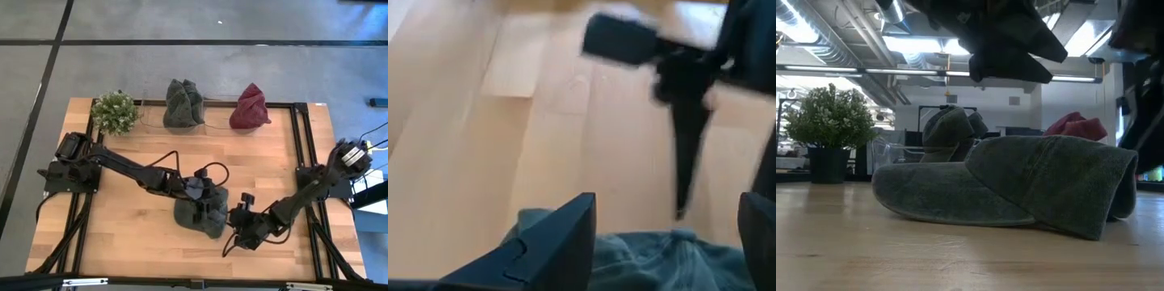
The cap at x=667, y=277 lies roughly 11.7 cm from the fingertips.
